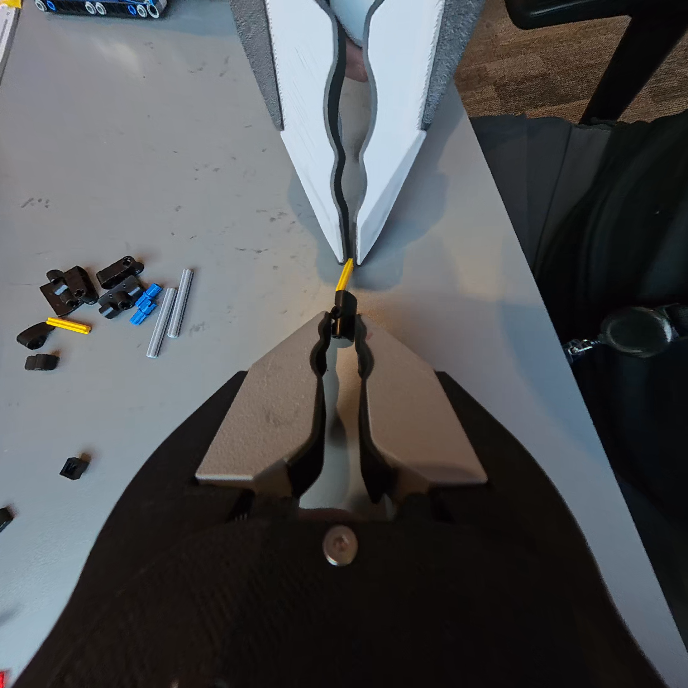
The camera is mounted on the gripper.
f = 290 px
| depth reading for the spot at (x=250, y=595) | 4.4cm |
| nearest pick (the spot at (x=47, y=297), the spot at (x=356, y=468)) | the spot at (x=356, y=468) |
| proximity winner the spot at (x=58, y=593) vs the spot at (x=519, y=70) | the spot at (x=58, y=593) |
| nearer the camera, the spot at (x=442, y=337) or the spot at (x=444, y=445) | the spot at (x=444, y=445) |
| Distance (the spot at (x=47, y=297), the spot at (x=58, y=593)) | 14.7cm |
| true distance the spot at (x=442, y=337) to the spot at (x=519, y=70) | 145.6cm |
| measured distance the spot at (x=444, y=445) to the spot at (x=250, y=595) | 5.0cm |
